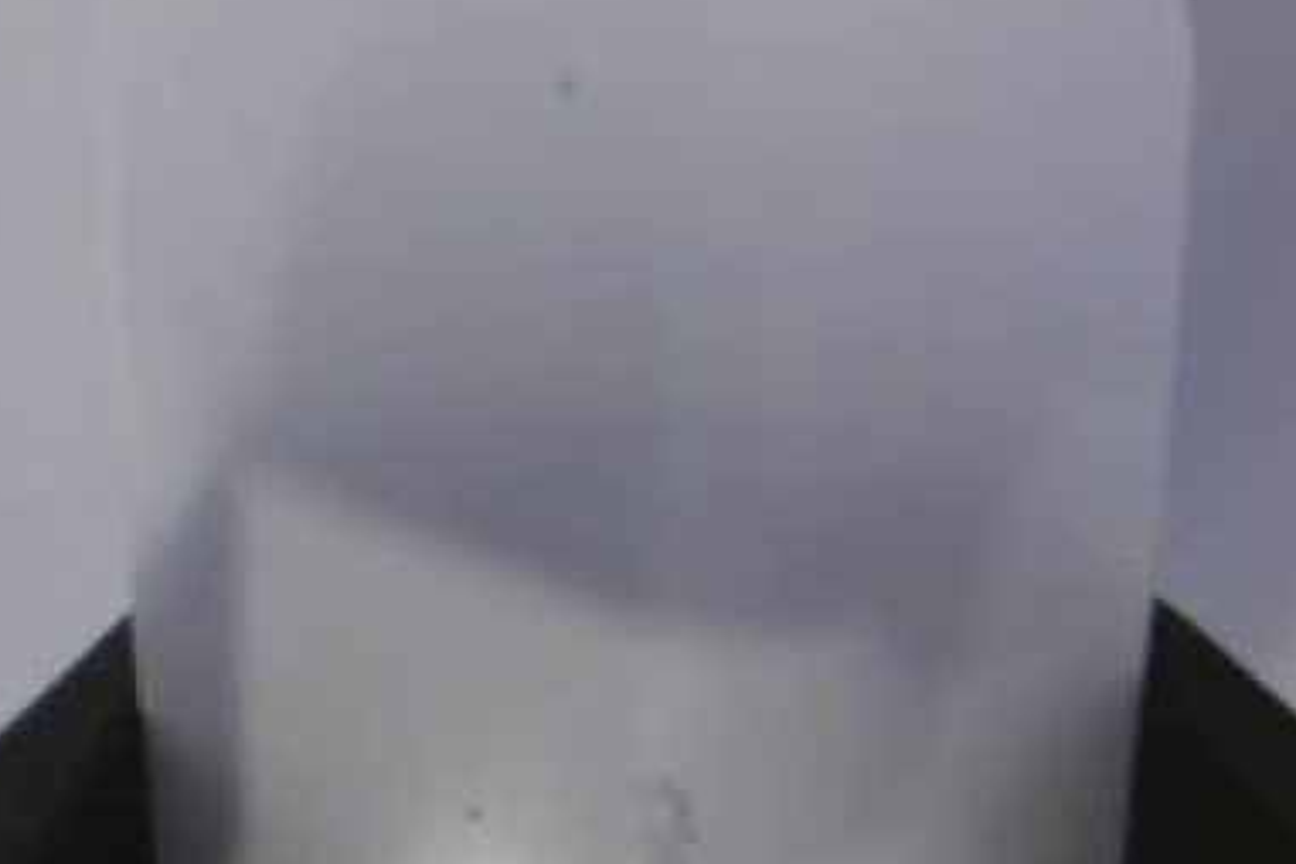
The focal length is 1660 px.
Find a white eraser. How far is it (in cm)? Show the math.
Pixel: (637, 273)
Edges: (158, 510), (1158, 510)
Span in pixels = 1158 − 158 = 1000 px
Real span ≈ 6.0 cm
Depth = focal length × real span ÷ span in pixels = 1660 × 6.0 ÷ 1000 = 10.0 cm
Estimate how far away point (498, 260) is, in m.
0.10
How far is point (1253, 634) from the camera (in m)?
0.17
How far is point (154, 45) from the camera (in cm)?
9.2
